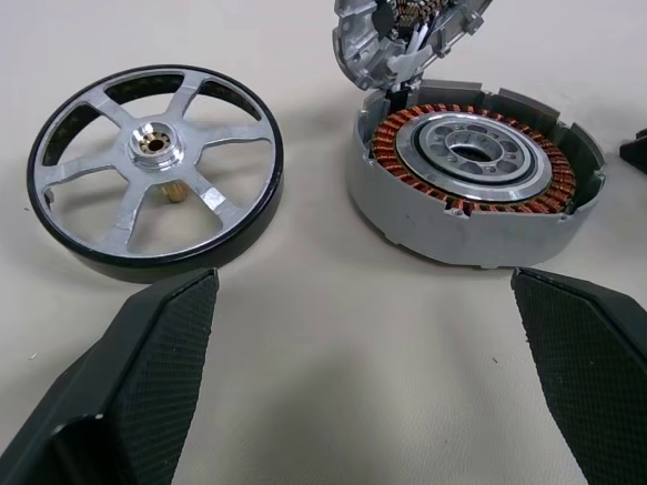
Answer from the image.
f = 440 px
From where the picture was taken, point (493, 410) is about 11.8 cm away.
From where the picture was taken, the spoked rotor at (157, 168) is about 14.0 cm away.
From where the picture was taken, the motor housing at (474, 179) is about 14.9 cm away.
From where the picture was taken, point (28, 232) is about 15.2 cm away.
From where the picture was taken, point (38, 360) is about 12.1 cm away.
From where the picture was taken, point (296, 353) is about 12.6 cm away.
